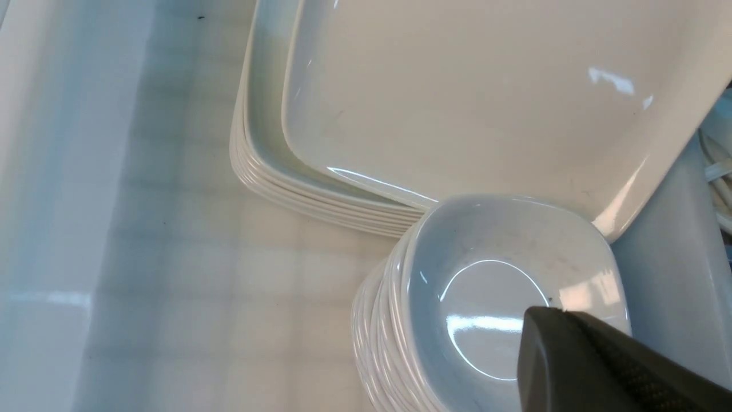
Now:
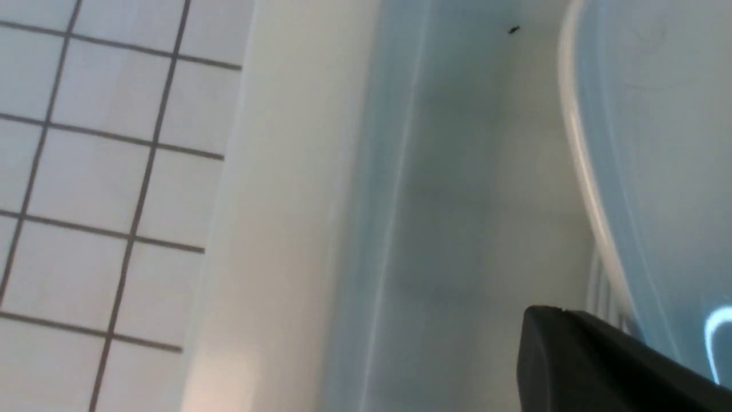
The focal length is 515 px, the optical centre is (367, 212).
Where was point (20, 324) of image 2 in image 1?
out of view
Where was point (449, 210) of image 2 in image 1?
[173, 102]
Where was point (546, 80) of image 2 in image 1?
[223, 45]
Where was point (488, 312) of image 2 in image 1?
[196, 148]
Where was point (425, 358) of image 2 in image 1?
[161, 170]
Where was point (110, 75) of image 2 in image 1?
out of view
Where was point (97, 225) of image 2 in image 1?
out of view
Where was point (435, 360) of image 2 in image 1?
[167, 171]
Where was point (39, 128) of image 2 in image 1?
out of view
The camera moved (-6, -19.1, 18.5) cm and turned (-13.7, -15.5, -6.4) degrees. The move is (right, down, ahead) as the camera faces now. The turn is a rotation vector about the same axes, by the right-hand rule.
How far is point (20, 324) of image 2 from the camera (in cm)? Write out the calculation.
Same point in image 1: out of view, so can't triangulate
Estimated depth ≈ 20.5 cm
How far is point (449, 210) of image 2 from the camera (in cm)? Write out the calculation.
Same point in image 1: (173, 102)
Lens distortion: small
With the camera's turn undone = (173, 102) rotated by (13.7, 15.5, 6.4) degrees = (332, -40)
Disparity in y = -40 - 210 = -250 px
Pixels from centre = -40 - 212 = -252 px
Depth = (focal length · move down - pixels from centre · move ahead) / disparity = (515 · (-19.1) - (-252) · 18.5) / (-250) = (-9836.5 - (-4662)) / (-250) = -5174.5 / (-250) = 20.7 cm
